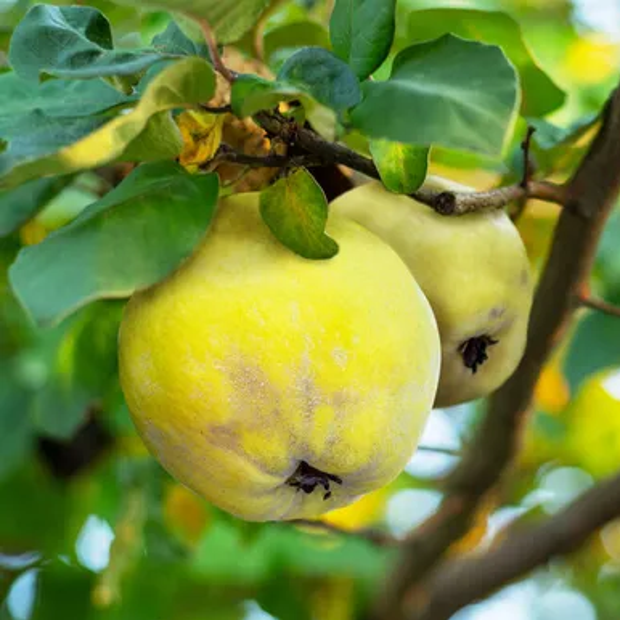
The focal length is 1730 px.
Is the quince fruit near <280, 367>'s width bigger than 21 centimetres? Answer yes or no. no
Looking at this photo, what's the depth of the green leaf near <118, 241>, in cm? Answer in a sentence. The camera is 46.5 centimetres from the green leaf near <118, 241>.
